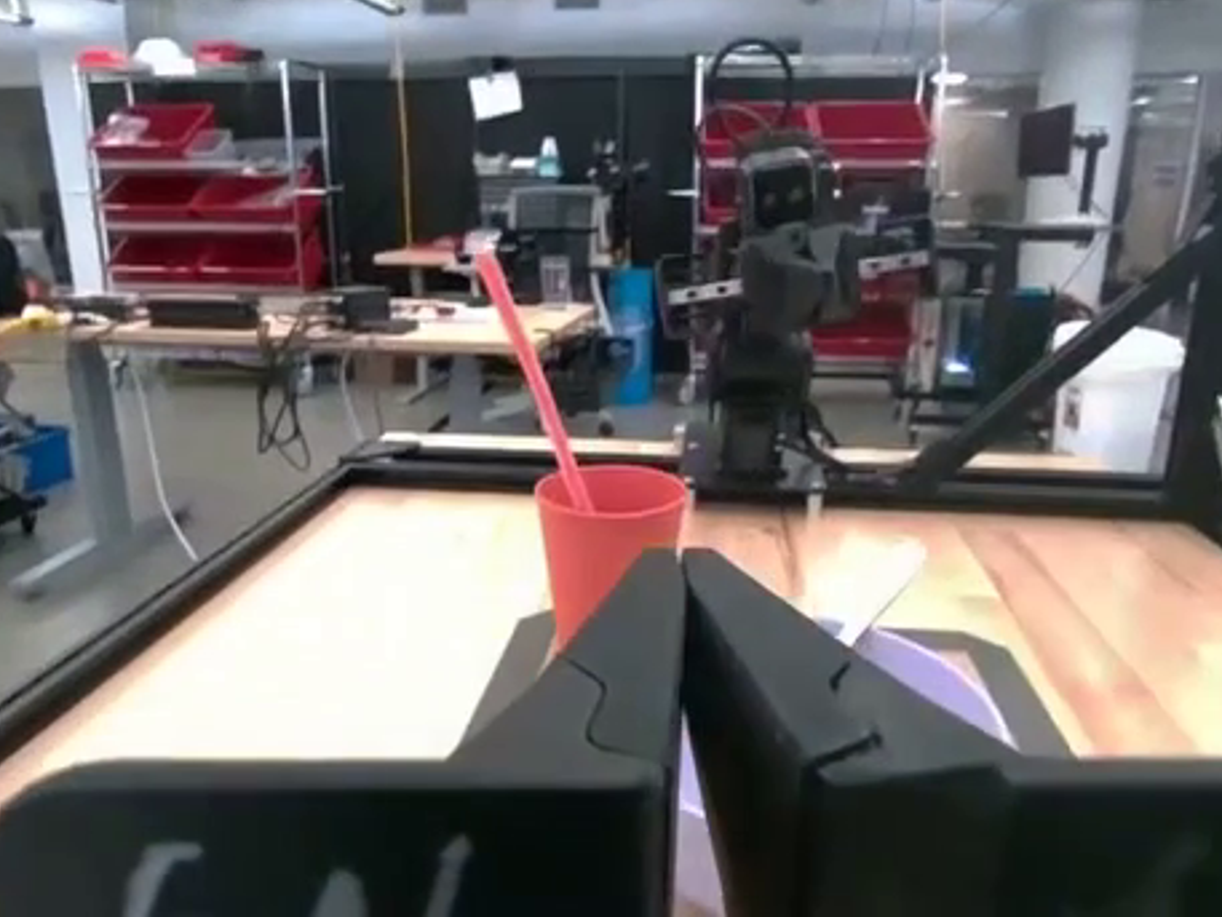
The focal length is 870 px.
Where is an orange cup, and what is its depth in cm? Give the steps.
Location: (594, 541)
Endpoints: (547, 559), (674, 540)
Size in the image = sqrt((674 - 547)^2 + (559 - 540)^2) = 128 px
Physical size ≈ 6.7 cm
Distance = focal length * physical size / size in the image = 870 * 6.7 / 128 = 45.5 cm
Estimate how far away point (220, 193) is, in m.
4.820
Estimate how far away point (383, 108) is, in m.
4.842
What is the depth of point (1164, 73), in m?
3.917
